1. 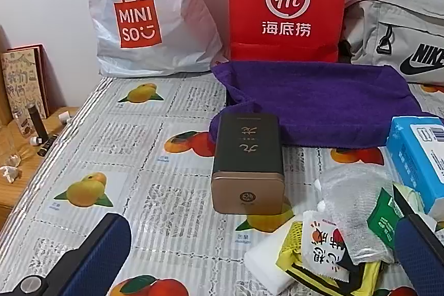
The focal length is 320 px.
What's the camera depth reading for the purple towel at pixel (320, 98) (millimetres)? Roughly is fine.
Roughly 569 mm from the viewpoint.

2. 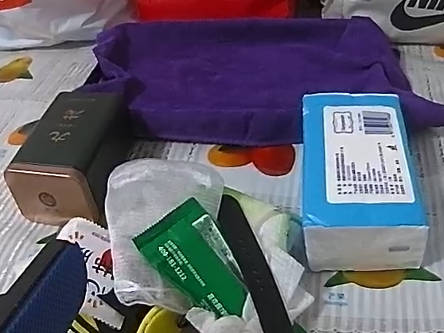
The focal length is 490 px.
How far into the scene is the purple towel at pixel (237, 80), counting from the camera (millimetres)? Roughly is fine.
Maybe 578 mm.

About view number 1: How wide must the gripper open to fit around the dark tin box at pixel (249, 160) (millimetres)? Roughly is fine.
I'd put it at 78 mm.

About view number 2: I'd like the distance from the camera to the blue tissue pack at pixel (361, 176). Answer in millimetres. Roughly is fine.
I'd estimate 363 mm.

